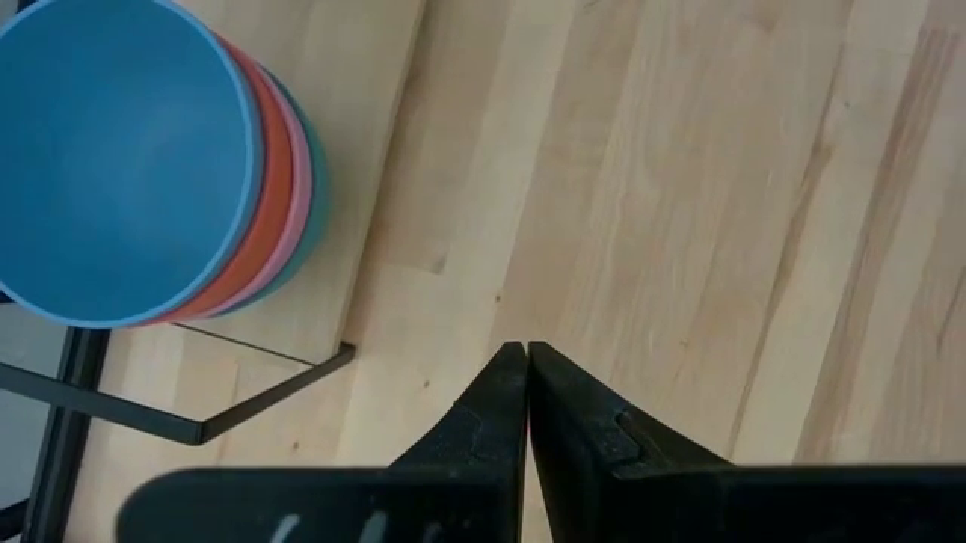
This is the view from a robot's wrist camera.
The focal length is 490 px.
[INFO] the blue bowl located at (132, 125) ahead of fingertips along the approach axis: 0.180 m
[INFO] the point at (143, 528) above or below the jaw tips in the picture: below
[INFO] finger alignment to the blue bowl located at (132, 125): left: 0.205 m; up: 0.043 m
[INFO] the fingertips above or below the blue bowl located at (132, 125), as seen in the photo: below
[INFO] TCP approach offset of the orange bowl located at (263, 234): 0.117 m
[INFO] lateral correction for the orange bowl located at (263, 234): left
